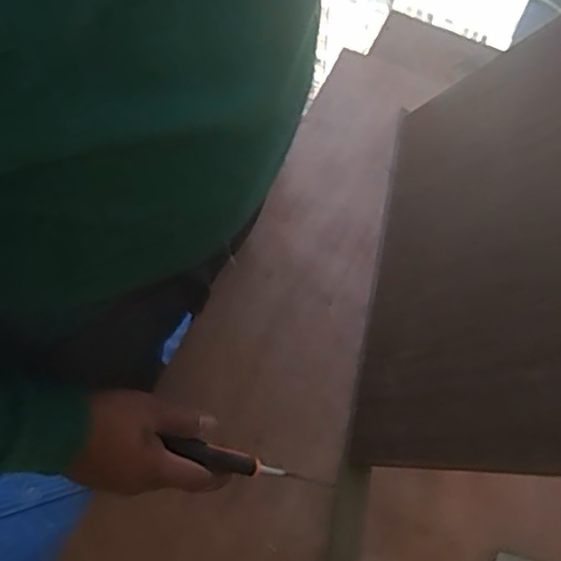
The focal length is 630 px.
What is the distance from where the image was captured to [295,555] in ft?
1.83

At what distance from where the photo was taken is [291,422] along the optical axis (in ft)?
1.95

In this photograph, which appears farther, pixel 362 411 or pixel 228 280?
pixel 228 280

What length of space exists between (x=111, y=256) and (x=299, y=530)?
1.103 feet

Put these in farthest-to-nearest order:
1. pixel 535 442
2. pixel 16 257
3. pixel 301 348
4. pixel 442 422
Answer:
pixel 301 348 → pixel 442 422 → pixel 535 442 → pixel 16 257

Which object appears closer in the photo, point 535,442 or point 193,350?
point 535,442

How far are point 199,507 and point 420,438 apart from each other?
0.685 feet

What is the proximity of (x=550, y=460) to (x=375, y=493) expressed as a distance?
0.686 ft

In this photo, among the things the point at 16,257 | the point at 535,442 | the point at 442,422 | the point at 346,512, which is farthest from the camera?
the point at 346,512

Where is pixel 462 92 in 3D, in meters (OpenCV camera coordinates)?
(0.187, -0.191, 0.633)

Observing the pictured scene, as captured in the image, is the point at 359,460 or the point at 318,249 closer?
the point at 359,460

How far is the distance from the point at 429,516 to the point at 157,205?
0.41 m

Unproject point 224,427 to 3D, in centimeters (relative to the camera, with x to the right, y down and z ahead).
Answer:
(-5.2, 13.9, 59.5)

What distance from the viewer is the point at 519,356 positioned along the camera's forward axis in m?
0.46

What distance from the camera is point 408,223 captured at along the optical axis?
64.7 centimetres

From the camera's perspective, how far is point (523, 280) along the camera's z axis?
49.5cm

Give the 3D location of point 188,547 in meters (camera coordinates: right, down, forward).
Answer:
(-0.081, 0.238, 0.557)

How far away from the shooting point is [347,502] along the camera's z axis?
0.57 meters

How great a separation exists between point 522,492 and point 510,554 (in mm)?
62

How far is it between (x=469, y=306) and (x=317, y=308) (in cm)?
16.4

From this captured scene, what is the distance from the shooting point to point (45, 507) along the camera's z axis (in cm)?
114.5

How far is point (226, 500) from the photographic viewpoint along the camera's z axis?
0.57 meters

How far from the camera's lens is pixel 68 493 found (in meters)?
1.15
